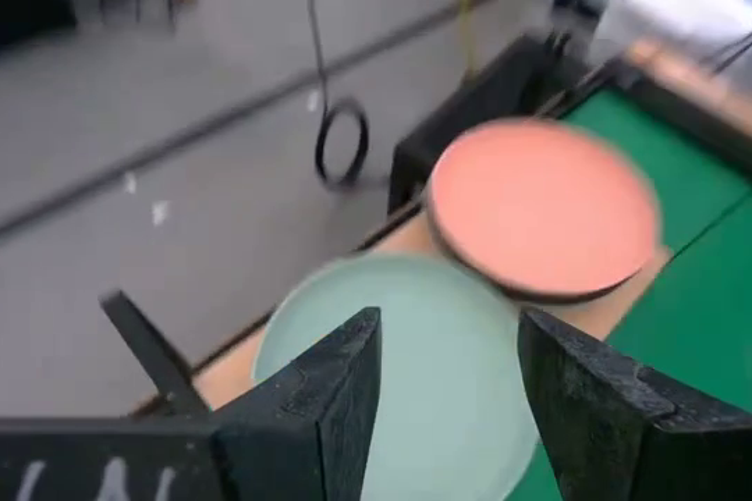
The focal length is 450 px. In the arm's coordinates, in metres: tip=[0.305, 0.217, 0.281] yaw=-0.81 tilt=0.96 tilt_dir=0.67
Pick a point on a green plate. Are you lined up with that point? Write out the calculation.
Green plate: at (410, 362)
Where the gripper would land if lowered vertically: (383, 482)
Error right in the image ≈ 0.018 m
Error up in the image ≈ 0.086 m
Image right, in the arm's axes = (cos(yaw), sin(yaw)) = (cos(-0.81), sin(-0.81)) = (0.689, -0.724)
Image up, in the arm's axes = (-sin(yaw), cos(yaw)) = (0.724, 0.689)
Move = error right × image right + error up × image up = 0.018 × (0.689, -0.724) + 0.086 × (0.724, 0.689) = (0.075, 0.046) m
New position = tip + move = (0.305, 0.217) + (0.075, 0.046) = (0.380, 0.263) m
Distance to move = √(0.075² + 0.046²) = 0.088 m
Lined up (within 0.02 m)? 0.088 ≥ 0.02, so no
